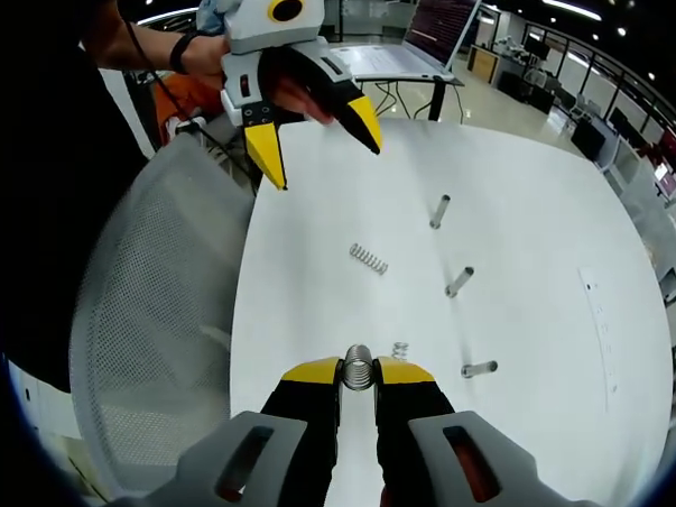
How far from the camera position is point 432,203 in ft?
1.136

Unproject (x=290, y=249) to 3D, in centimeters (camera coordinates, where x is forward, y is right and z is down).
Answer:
(31.3, -6.3, -0.5)

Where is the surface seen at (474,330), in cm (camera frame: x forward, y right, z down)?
(23.9, 16.2, 9.2)

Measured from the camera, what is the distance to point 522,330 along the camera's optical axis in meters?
0.229

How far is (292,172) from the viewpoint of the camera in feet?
1.317

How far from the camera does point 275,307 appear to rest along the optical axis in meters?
0.271

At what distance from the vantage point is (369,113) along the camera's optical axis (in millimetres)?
160

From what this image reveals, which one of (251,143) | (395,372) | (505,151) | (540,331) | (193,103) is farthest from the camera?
(193,103)

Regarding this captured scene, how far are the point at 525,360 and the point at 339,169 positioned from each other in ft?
1.348

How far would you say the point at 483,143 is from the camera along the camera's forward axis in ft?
1.494

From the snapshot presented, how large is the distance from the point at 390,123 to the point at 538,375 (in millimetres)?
565

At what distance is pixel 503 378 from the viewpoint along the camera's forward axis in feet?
0.660

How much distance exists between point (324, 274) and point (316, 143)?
29.8cm

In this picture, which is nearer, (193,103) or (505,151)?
(505,151)

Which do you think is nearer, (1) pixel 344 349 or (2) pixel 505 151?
(1) pixel 344 349

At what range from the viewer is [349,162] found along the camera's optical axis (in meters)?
0.408

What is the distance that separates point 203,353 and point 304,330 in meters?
0.155

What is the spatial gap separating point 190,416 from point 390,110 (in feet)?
8.703

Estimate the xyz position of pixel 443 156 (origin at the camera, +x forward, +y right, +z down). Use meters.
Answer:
(0.416, 0.209, -0.197)

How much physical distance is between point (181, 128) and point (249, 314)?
141.8 cm

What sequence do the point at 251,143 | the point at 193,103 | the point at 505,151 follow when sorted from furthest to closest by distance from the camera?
the point at 193,103
the point at 505,151
the point at 251,143

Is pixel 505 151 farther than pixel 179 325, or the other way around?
pixel 505 151

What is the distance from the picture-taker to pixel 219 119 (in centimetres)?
116.9
